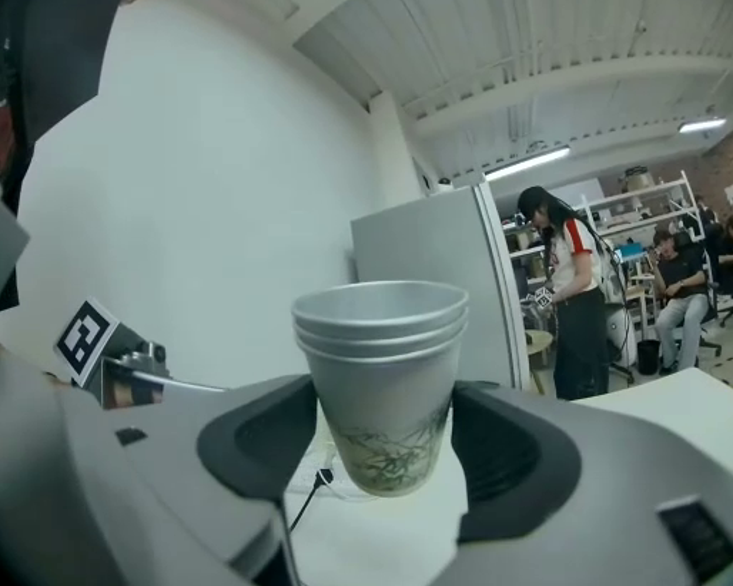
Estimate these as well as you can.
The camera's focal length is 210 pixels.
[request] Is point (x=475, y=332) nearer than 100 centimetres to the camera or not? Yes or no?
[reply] Yes
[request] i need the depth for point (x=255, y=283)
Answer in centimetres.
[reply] 62.8 centimetres
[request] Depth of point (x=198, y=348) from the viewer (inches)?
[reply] 18.5 inches
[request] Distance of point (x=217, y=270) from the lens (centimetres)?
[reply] 53.6 centimetres
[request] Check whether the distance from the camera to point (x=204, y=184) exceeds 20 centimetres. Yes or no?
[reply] Yes
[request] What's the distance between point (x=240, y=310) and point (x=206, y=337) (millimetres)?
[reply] 121 millimetres
